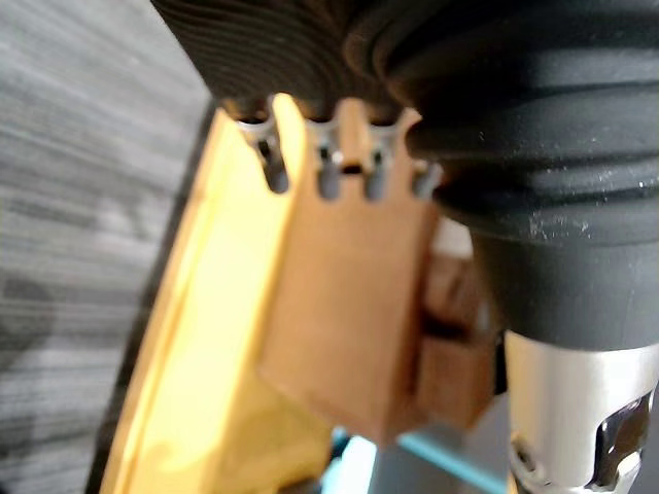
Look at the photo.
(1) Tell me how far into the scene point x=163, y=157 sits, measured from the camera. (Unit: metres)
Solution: Approximately 0.623 m.
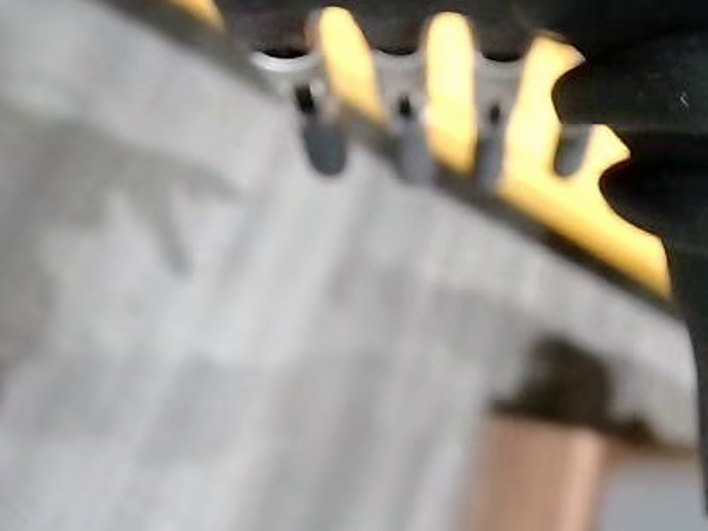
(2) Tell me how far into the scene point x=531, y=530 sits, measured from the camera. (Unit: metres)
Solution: Approximately 0.550 m.
